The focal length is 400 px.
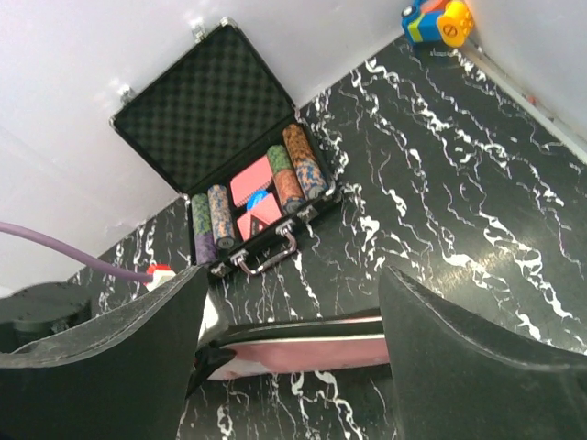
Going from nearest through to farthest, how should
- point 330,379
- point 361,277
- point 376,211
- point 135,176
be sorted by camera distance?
point 330,379 < point 361,277 < point 376,211 < point 135,176

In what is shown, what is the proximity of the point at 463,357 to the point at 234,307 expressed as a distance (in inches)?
23.70

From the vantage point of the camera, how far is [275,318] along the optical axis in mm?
593

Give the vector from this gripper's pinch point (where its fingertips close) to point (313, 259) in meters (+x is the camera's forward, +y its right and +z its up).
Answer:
(0.459, 0.031, -0.040)

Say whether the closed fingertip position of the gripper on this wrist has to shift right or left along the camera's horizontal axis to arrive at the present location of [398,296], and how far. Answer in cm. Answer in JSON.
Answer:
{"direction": "right", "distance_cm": 3.3}

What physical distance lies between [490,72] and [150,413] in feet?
2.147

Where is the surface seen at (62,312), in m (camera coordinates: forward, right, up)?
(0.280, -0.164, -0.066)

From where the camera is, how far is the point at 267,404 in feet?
1.745

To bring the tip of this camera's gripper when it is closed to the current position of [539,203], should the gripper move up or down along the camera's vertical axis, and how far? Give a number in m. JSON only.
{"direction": "up", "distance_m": 0.041}

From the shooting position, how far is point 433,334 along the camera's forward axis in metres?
0.092

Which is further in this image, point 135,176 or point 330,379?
point 135,176

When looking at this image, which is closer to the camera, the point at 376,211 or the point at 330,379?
the point at 330,379

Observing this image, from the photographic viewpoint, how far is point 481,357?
0.070 m

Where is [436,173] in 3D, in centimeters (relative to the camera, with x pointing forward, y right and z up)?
(55.9, 20.2, 6.5)

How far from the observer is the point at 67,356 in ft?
0.222

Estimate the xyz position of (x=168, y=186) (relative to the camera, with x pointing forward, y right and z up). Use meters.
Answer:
(0.904, -0.284, 0.076)

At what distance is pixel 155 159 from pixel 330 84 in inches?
15.02

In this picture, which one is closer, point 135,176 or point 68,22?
point 68,22

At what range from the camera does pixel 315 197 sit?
61.6cm

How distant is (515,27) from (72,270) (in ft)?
3.527

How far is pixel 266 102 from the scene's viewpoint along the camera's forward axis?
0.738m

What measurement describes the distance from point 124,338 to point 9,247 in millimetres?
1062

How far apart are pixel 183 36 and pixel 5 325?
585mm

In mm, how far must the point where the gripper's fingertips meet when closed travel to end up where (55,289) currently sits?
245

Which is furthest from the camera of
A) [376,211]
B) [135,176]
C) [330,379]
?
[135,176]

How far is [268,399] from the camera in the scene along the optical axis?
0.535 meters

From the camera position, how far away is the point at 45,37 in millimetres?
652
